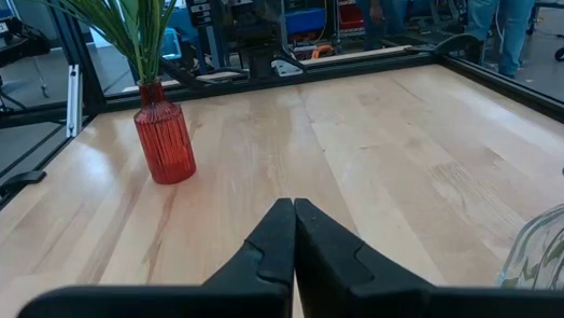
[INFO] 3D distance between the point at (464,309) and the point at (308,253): 4.8 cm
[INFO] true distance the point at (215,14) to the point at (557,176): 47.8 cm
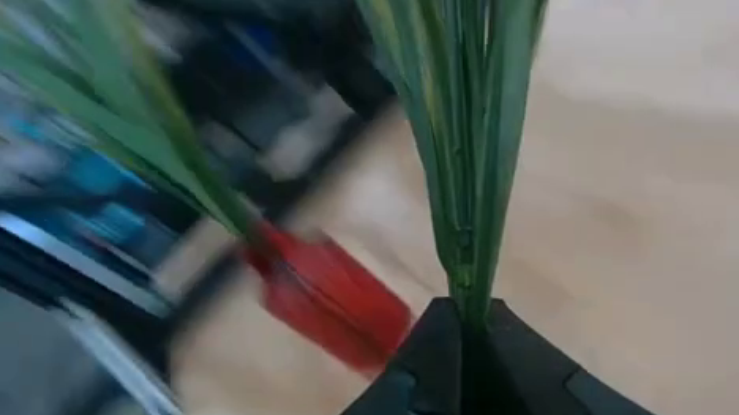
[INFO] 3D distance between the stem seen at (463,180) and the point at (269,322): 38.2 cm
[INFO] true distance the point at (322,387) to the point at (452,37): 30.7 cm
